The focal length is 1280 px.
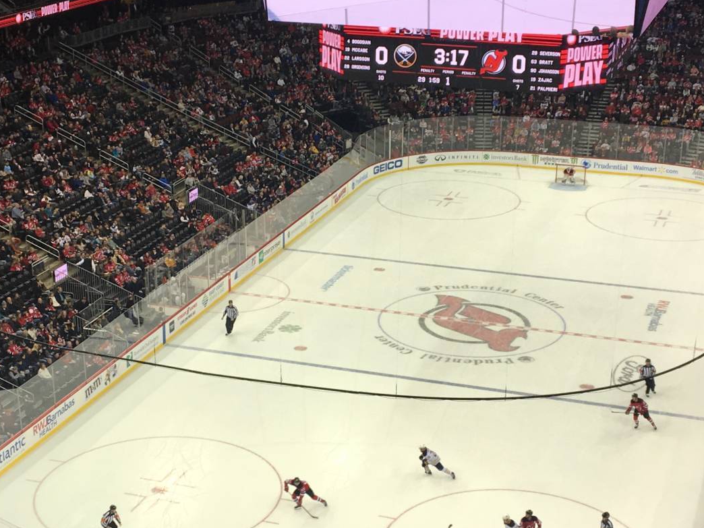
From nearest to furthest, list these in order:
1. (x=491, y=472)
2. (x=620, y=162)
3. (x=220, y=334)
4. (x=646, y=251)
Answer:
(x=491, y=472) < (x=220, y=334) < (x=646, y=251) < (x=620, y=162)

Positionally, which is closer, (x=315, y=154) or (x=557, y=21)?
(x=557, y=21)

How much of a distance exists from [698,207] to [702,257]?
16.3ft

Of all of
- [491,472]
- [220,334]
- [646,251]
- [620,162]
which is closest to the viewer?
[491,472]

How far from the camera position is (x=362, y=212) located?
42197 millimetres

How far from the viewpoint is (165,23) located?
4944 cm

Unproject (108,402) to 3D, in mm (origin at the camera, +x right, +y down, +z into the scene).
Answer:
(-5412, 3095, 28261)

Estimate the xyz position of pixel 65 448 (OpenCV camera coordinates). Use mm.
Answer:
(-5932, 3807, 26178)

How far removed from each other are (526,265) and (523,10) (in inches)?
288

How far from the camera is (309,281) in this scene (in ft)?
118

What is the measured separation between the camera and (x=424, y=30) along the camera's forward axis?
114ft

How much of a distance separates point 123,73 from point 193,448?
21626 mm

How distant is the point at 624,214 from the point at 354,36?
1188cm

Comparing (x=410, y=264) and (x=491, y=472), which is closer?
(x=491, y=472)

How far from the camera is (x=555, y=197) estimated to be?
143 ft

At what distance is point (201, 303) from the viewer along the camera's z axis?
109ft

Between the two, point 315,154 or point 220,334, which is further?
point 315,154

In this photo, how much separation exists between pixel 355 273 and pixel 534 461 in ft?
39.4

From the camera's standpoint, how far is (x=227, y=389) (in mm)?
29073

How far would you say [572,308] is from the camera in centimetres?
3373

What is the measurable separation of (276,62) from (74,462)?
26.8m

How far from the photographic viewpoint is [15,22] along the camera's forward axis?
41245 mm

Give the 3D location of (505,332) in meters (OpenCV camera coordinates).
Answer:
(3.85, 1.74, 32.16)
